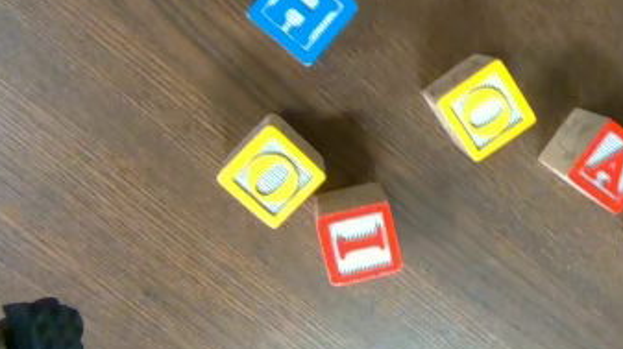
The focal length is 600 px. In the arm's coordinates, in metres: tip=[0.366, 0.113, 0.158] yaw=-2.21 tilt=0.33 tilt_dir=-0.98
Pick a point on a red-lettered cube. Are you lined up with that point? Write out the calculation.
Red-lettered cube: at (357, 226)
Spot straight below the gripper: (329, 140)
Gap right in the picture ≈ 0.010 m
Gap up in the picture ≈ -0.029 m
Picture right, in the arm's axes = (cos(yaw), sin(yaw)) = (cos(-2.21), sin(-2.21)) = (-0.597, -0.803)
Picture up, in the arm's axes = (-sin(yaw), cos(yaw)) = (0.803, -0.597)
Move = gap right * picture right + gap up * picture up = 0.010 * (-0.597, -0.803) + (-0.029) * (0.803, -0.597) = (-0.029, 0.009) m
Goal = tip + move = (0.366, 0.113) + (-0.029, 0.009) = (0.337, 0.122) m
Distance to move = sqrt((-0.029)^2 + 0.009^2) = 0.030 m
Lined up (within 0.02 m)? 0.030 >= 0.02, so no
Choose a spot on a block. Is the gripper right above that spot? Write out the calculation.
Block: at (274, 172)
Spot straight below the gripper: (329, 140)
Gap right in the picture ≈ -0.022 m
Gap up in the picture ≈ -0.007 m
Picture right, in the arm's axes = (cos(yaw), sin(yaw)) = (cos(-2.21), sin(-2.21)) = (-0.597, -0.803)
Picture up, in the arm's axes = (-sin(yaw), cos(yaw)) = (0.803, -0.597)
Move = gap right * picture right + gap up * picture up = -0.022 * (-0.597, -0.803) + (-0.007) * (0.803, -0.597) = (0.008, 0.022) m
Goal = tip + move = (0.366, 0.113) + (0.008, 0.022) = (0.374, 0.135) m
Distance to move = sqrt(0.008^2 + 0.022^2) = 0.023 m
Lined up (within 0.02 m)? 0.023 >= 0.02, so no
